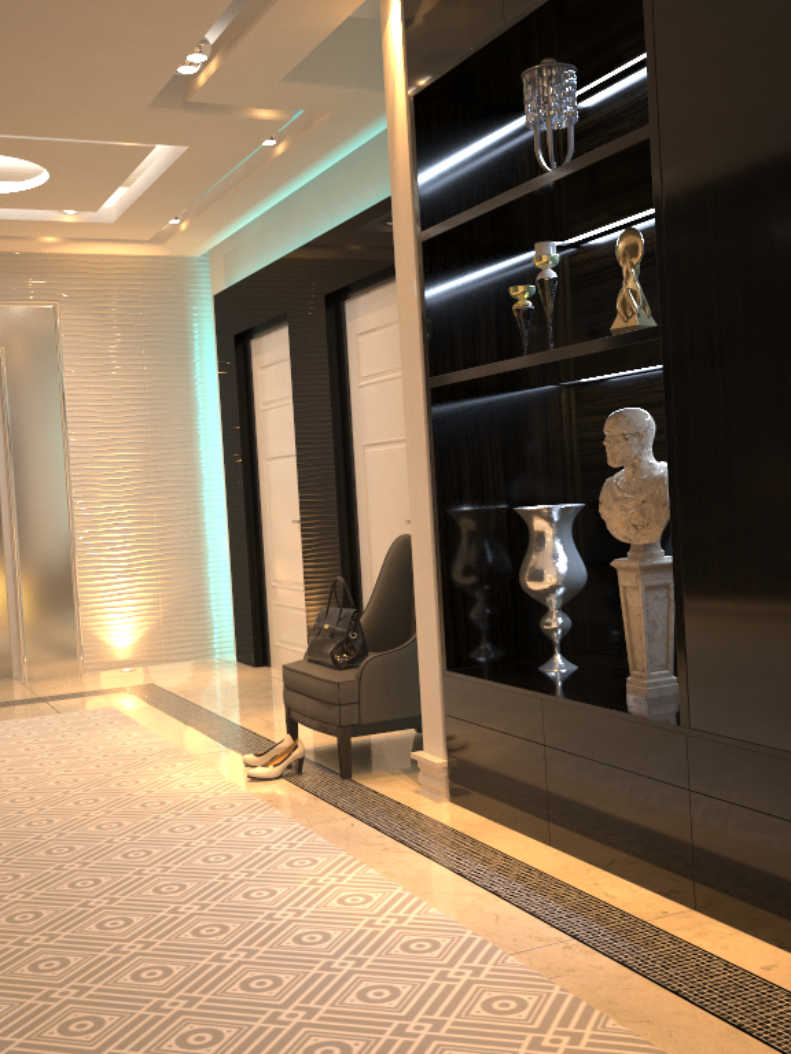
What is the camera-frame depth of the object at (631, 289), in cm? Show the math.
Edges: (625, 229), (640, 328)
Actual span across the view ≈ 27.2 cm
Apparent span = √((640 - 625)² + (328 - 229)²) = 100 px
Focal length ≈ 1220 px
Distance = focal length × actual span / apparent span = 1220 × 27.2 / 100 = 331.8 cm
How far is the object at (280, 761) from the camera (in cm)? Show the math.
Edges: (246, 767), (305, 753)
Actual span across the view ≈ 22.4 cm
Apparent span = √((305 - 246)² + (767 - 753)²) = 61 px
Distance = focal length × actual span / apparent span = 1220 × 22.4 / 61 = 448.0 cm
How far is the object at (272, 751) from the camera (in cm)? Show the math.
Edges: (243, 764), (295, 740)
Actual span across the view ≈ 22.4 cm
Apparent span = √((295 - 243)² + (764 - 740)²) = 57 px
Distance = focal length × actual span / apparent span = 1220 × 22.4 / 57 = 479.4 cm
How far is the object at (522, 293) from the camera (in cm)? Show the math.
Edges: (537, 242), (527, 353)
Actual span across the view ≈ 33.9 cm
Apparent span = √((537 - 527)² + (353 - 242)²) = 111 px
Distance = focal length × actual span / apparent span = 1220 × 33.9 / 111 = 372.6 cm
